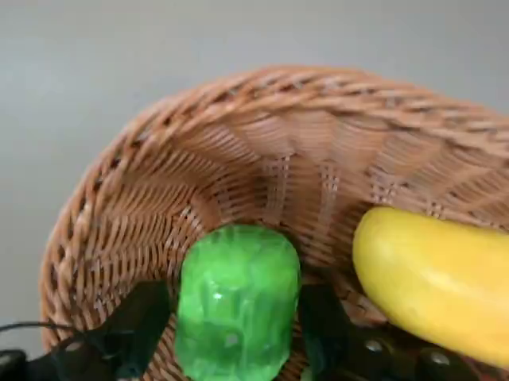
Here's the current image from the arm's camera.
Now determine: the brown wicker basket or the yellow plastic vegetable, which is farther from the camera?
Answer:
brown wicker basket
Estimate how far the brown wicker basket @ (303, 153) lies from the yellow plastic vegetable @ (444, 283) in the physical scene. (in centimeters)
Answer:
9.4
